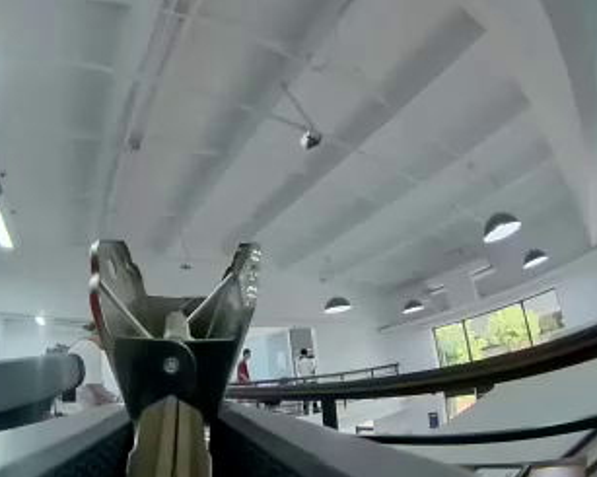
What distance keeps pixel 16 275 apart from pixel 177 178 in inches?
122.57

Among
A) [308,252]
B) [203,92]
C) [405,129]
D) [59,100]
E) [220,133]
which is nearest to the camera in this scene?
[59,100]

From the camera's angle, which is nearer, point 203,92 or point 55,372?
point 55,372

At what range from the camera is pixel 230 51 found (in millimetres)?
2446

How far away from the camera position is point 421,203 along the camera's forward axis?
5655 millimetres

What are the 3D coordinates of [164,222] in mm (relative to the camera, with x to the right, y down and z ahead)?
(-2079, -263, 4279)

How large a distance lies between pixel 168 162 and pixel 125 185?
0.636m

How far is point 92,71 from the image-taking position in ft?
6.248

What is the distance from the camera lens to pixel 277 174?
4276mm

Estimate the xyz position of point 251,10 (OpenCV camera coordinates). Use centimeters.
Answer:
(-24.6, -195.3, 219.6)

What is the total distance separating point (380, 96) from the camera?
3528mm

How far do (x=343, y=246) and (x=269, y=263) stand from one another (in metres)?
1.575

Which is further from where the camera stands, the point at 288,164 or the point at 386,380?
the point at 288,164

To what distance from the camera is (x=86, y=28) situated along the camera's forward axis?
160.3 cm

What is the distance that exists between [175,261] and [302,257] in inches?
101.51

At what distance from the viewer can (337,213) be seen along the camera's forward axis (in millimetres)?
5473

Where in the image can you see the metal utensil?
(168, 345)

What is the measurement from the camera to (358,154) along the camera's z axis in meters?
4.274
